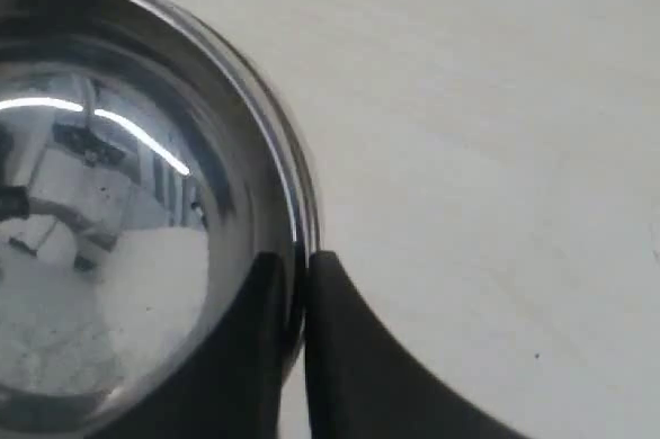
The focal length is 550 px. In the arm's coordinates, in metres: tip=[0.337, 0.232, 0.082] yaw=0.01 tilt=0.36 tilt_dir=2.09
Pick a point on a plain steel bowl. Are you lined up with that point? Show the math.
Plain steel bowl: pixel (90, 98)
Where the gripper would land: (333, 225)
Error right in the image ≈ -0.066 m
Error up in the image ≈ 0.043 m
Image right, in the arm's axes = (cos(yaw), sin(yaw)) = (cos(0.01), sin(0.01)) = (1.000, 0.010)
Image up, in the arm's axes = (-sin(yaw), cos(yaw)) = (-0.010, 1.000)
Move = error right × image right + error up × image up = -0.066 × (1.000, 0.010) + 0.043 × (-0.010, 1.000) = (-0.066, 0.042) m
New position = tip + move = (0.337, 0.232) + (-0.066, 0.042) = (0.271, 0.274) m
Distance to move = √((-0.066)² + 0.042²) = 0.078 m
Lined up (within 0.02 m)? 0.078 ≥ 0.02, so no
